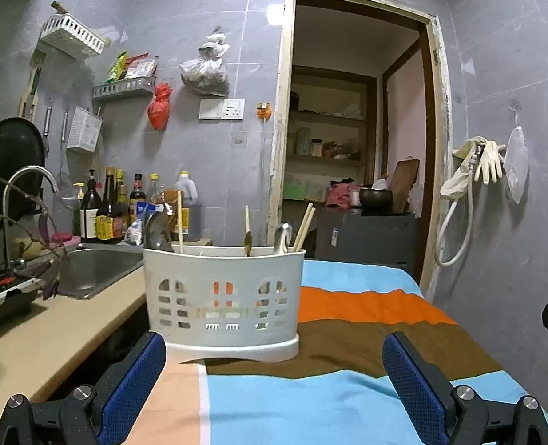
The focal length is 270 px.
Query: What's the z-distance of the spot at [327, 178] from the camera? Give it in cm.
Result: 235.8
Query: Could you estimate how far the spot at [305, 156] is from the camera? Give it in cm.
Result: 229.8
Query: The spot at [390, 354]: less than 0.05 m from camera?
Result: no
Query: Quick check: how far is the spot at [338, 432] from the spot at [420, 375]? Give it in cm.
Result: 15.5
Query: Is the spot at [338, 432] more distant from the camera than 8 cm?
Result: yes
